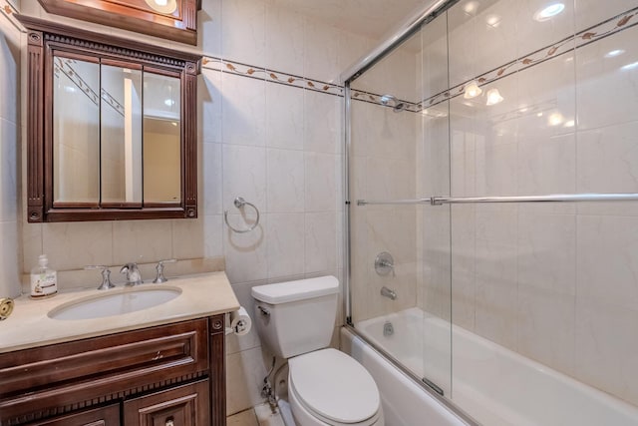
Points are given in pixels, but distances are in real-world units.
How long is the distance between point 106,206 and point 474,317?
2.02 m

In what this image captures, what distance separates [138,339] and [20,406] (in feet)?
0.94

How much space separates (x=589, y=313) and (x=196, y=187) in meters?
1.87

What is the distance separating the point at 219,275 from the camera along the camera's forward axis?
1.32m

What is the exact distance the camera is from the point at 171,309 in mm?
910

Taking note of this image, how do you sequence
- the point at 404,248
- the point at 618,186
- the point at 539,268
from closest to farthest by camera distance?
1. the point at 618,186
2. the point at 539,268
3. the point at 404,248

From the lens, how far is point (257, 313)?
55.9 inches

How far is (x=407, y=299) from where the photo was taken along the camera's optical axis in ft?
5.59

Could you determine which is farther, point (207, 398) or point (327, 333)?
point (327, 333)

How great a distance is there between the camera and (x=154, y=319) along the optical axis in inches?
32.7

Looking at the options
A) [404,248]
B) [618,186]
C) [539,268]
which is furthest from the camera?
[404,248]

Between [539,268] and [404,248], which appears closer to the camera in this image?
[539,268]

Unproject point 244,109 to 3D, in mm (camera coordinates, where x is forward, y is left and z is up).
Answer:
(1451, 409, 571)

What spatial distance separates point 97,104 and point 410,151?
1632 mm

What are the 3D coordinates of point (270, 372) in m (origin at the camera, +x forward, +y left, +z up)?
(1.53, 0.28, -0.92)

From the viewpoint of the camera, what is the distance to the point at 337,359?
1319mm

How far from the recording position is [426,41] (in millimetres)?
1386

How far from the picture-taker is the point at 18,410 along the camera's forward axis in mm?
701

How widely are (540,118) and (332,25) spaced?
51.4 inches

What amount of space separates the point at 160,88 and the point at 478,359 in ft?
7.11

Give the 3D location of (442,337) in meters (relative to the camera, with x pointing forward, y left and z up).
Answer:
(1.40, -0.65, -0.66)

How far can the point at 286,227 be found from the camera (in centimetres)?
158

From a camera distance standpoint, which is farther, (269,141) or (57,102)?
(269,141)
